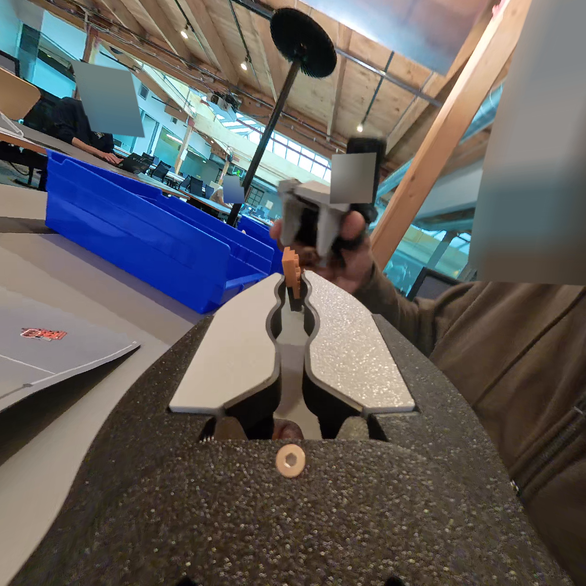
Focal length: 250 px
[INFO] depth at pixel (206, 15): 3.95m
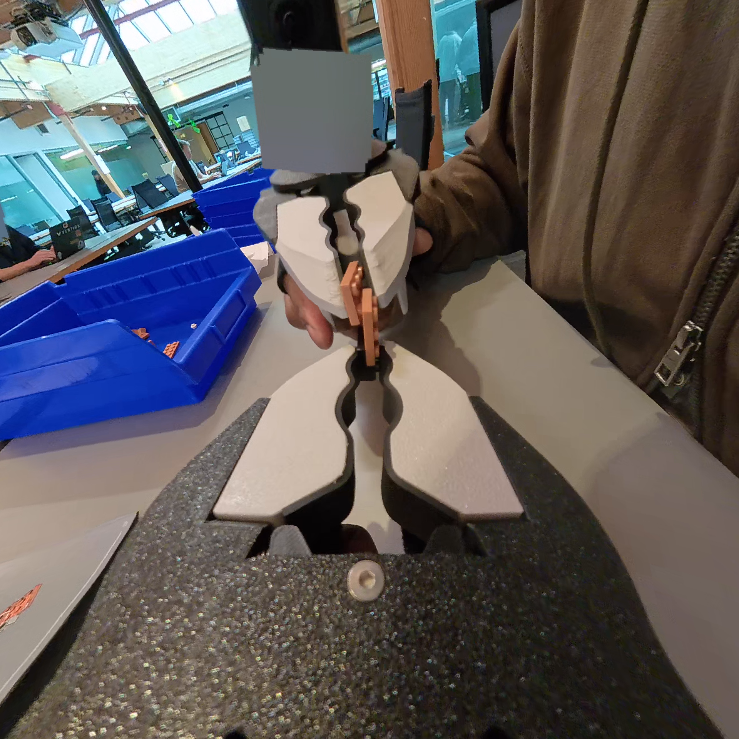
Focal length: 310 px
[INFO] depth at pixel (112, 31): 1.01m
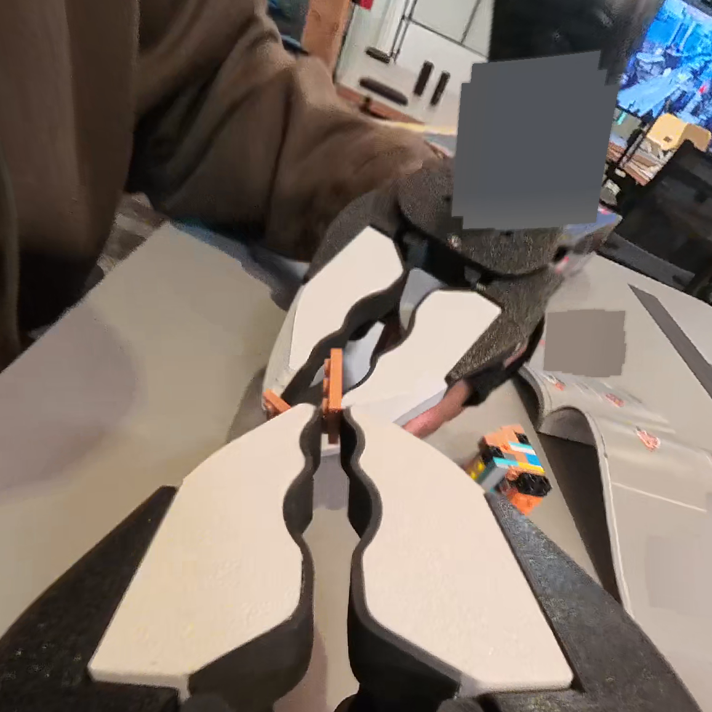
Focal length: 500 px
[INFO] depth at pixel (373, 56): 2.64m
